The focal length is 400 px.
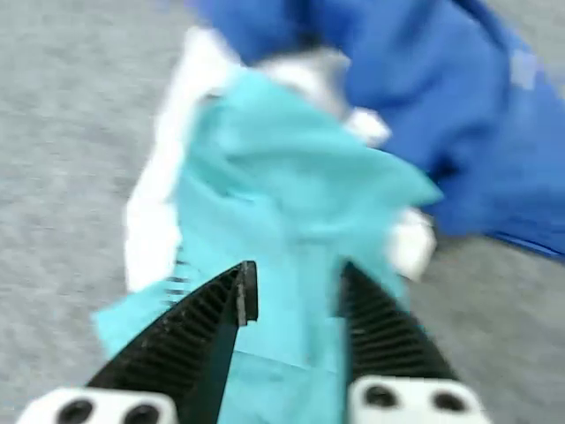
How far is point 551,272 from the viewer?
0.215 meters

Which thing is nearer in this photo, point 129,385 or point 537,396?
point 129,385

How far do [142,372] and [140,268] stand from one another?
14.8cm

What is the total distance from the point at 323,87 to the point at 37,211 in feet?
0.576

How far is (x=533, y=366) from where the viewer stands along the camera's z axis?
0.217 m

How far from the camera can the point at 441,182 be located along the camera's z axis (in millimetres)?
207

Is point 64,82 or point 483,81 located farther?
point 64,82

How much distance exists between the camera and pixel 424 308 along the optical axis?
0.217 m

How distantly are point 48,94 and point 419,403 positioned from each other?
246mm

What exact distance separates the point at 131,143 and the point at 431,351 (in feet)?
0.641

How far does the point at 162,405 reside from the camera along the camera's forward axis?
7.4cm

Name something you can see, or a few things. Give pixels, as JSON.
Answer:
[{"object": "blue shirt", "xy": [424, 88]}, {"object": "teal shirt", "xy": [282, 195]}]

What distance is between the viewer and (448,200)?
0.207m

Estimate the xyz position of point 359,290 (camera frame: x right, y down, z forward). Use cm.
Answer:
(2.5, 2.3, 11.3)

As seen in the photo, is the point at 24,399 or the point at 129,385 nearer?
the point at 129,385

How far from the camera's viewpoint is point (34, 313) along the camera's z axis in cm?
23.3

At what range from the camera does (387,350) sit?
0.296 feet

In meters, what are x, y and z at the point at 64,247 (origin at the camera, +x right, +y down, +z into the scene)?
(-0.118, 0.023, 0.231)
